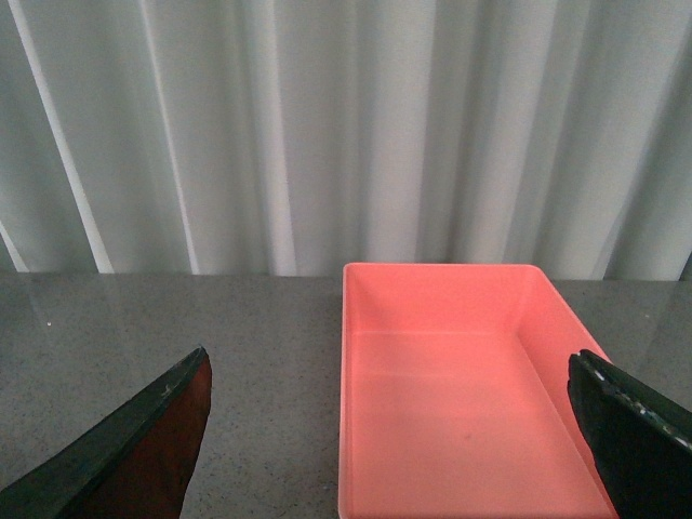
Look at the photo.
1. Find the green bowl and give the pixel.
This photo doesn't show any green bowl.
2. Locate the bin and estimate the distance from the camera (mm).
(433,410), 465 mm
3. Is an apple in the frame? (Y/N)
N
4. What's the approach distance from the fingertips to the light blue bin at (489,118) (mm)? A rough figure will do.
I can't tell, because I don't see any light blue bin.
